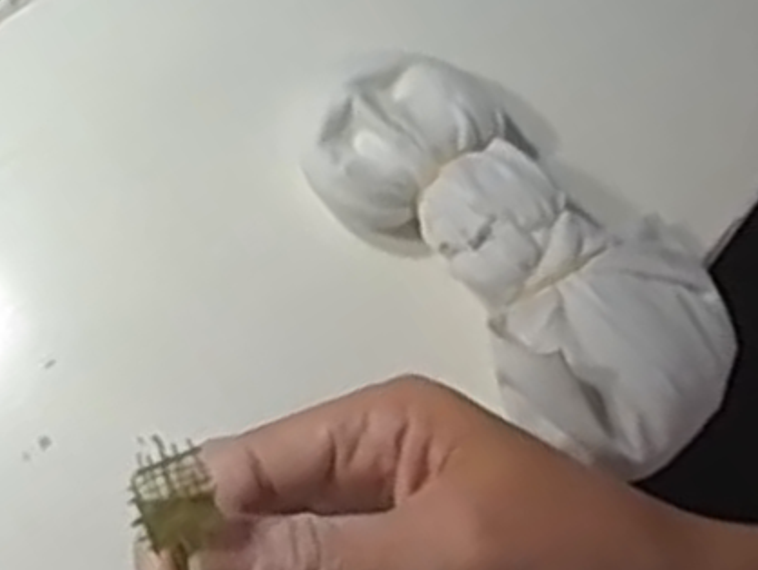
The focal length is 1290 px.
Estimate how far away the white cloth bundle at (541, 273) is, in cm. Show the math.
Edge pixels: (322, 118), (714, 414)
True span ~ 15.4 cm
Span in pixels = sqrt((714 - 322)**2 + (414 - 118)**2) = 491 px
Distance = focal length * true span / span in pixels = 1290 * 15.4 / 491 = 40.5 cm
